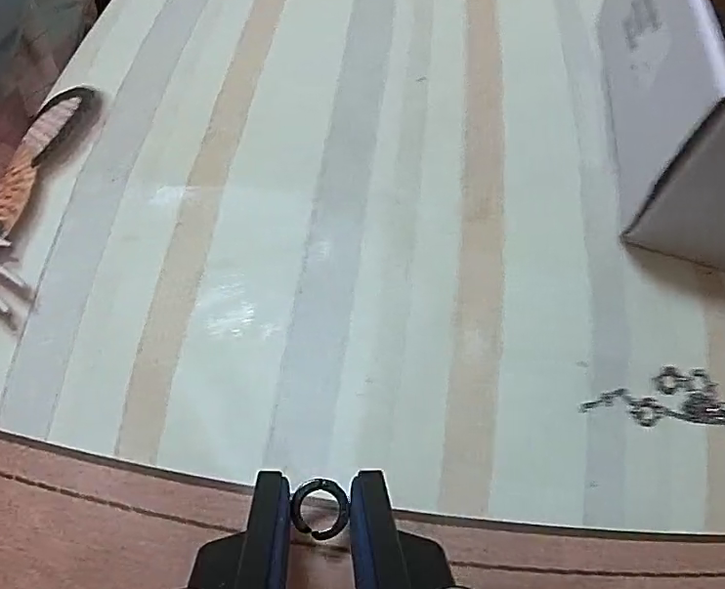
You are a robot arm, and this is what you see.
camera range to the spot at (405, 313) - 0.17 meters
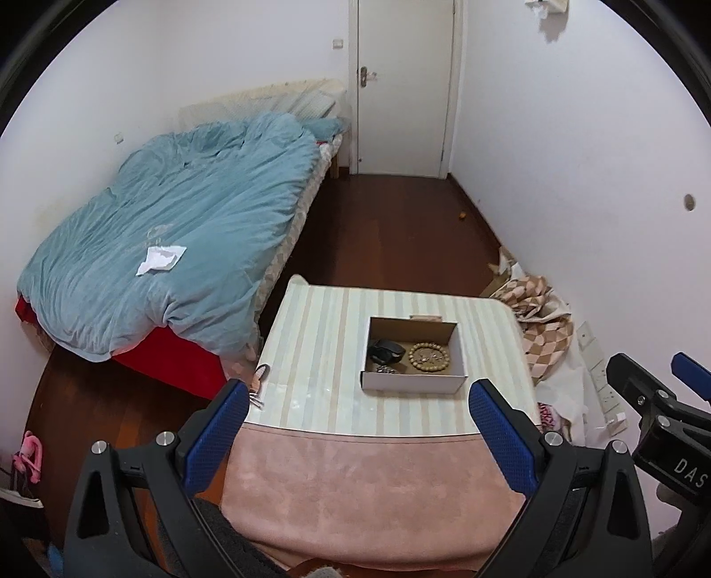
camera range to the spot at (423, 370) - 0.51 meters
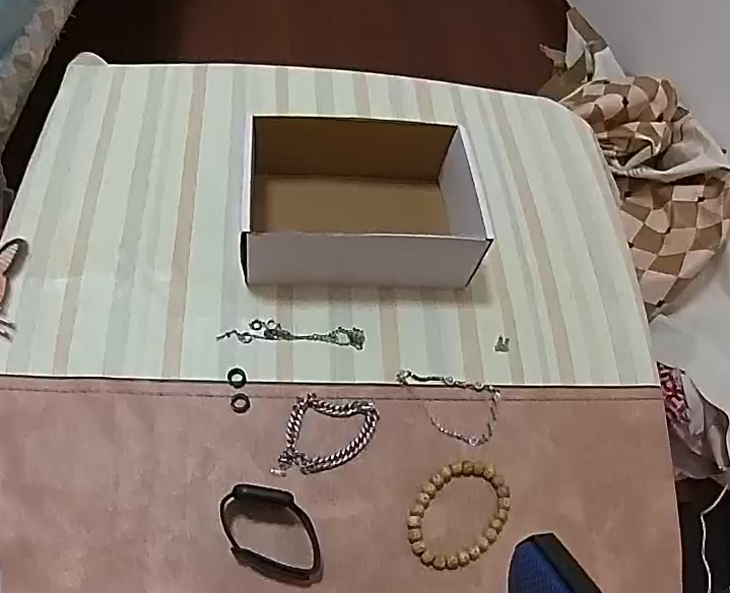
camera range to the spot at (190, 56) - 1.27 meters
